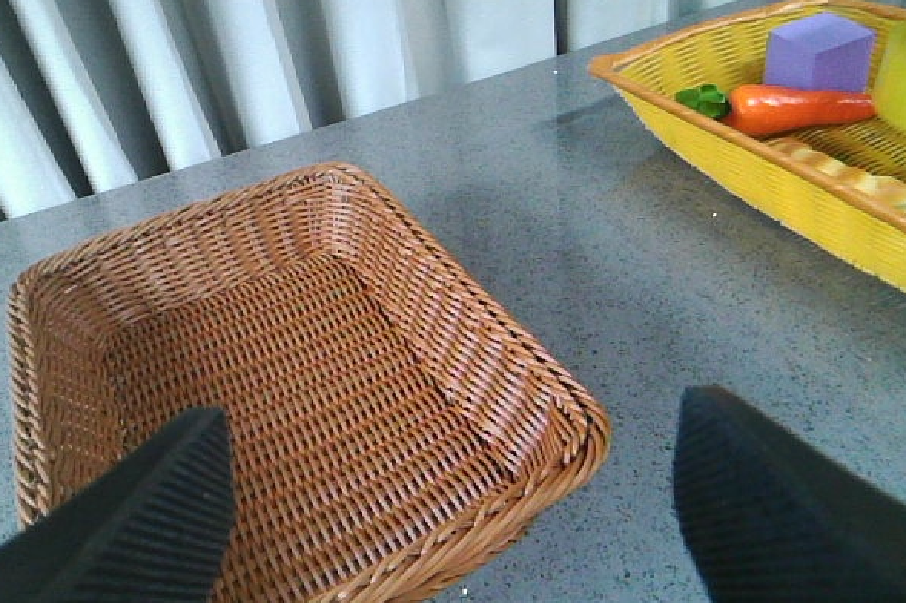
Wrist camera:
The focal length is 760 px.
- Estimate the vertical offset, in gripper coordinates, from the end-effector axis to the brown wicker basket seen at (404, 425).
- down by 6.2 in
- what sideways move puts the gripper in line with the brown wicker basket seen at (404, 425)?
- left by 1.3 in
